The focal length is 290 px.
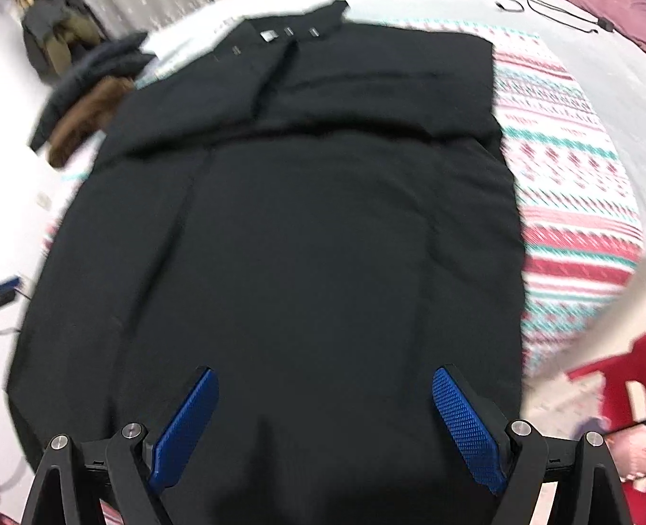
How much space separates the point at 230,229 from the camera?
23.4cm

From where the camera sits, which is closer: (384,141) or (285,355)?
(285,355)

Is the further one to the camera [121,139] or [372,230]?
[121,139]

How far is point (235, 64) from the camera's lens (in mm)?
323

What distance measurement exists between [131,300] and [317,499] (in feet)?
0.729

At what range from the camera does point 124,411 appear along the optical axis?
0.175 meters

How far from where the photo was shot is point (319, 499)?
127mm

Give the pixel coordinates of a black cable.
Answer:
[544,6]

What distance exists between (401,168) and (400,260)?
0.082 m

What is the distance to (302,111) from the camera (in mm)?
262

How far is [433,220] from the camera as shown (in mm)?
194

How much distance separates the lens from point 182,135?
292mm

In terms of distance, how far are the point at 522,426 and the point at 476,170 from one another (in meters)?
0.192

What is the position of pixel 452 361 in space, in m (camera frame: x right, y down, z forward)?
(0.074, 0.055, 0.150)

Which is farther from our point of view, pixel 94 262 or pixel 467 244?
pixel 94 262

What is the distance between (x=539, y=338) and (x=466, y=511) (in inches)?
5.07

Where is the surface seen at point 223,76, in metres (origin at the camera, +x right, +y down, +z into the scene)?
(-0.130, -0.246, 0.315)

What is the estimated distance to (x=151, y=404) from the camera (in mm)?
176
